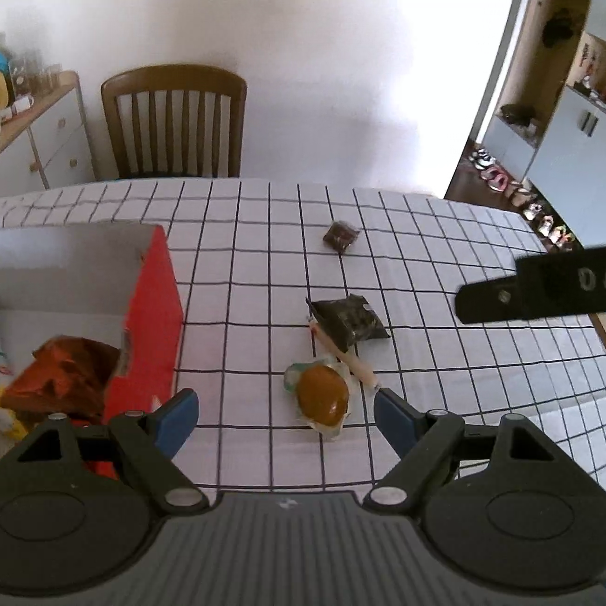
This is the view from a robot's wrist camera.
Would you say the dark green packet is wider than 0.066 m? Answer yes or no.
no
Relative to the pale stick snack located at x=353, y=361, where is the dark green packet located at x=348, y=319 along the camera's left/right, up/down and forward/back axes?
0.007 m left / 0.034 m up / 0.014 m back
